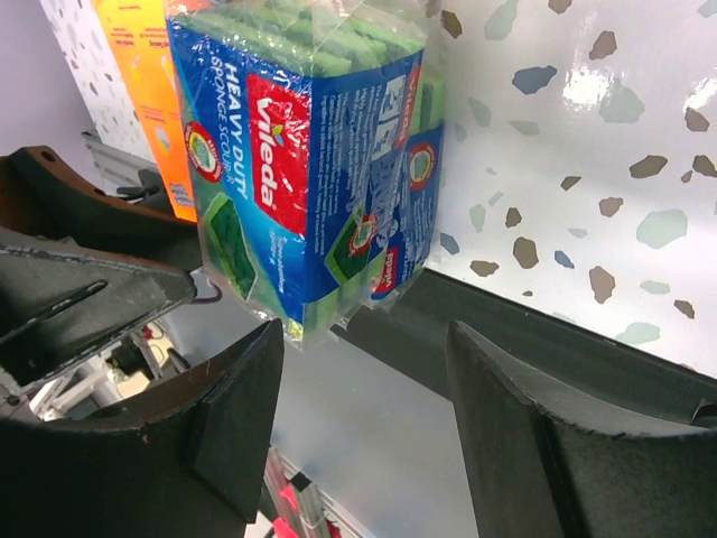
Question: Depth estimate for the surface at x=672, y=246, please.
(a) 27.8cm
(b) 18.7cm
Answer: b

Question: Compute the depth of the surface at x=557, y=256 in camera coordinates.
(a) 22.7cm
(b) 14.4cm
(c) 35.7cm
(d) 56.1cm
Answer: a

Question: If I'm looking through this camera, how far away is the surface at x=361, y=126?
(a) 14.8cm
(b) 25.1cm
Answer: a

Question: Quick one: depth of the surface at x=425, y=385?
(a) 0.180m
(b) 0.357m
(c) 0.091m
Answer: b

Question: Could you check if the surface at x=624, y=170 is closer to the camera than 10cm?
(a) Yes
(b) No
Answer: b

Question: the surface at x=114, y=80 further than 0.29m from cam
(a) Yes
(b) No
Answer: a

